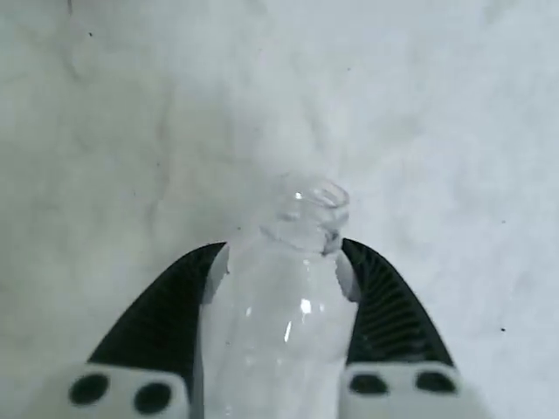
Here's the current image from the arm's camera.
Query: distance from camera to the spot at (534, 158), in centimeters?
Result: 16 centimeters
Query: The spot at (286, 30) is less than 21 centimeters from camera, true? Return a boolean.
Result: true
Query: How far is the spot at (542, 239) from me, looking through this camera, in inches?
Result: 6 inches
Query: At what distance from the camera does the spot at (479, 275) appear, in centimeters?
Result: 16 centimeters
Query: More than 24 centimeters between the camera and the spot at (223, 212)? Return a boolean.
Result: false
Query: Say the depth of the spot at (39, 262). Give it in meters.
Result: 0.16 meters
